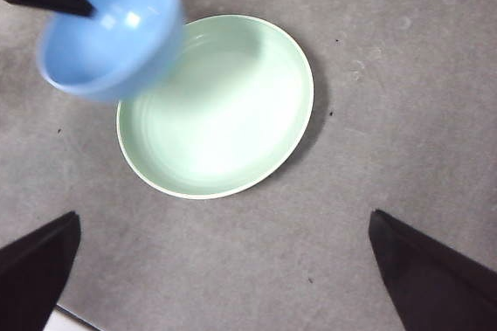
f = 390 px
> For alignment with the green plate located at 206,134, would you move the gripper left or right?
left
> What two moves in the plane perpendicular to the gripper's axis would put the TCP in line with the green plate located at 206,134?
left by 0.018 m, then down by 0.075 m
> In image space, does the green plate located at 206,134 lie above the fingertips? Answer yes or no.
yes
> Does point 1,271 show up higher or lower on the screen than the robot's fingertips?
lower
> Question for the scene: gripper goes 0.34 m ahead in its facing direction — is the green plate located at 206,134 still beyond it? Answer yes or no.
no
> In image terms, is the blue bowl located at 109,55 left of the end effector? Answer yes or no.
yes
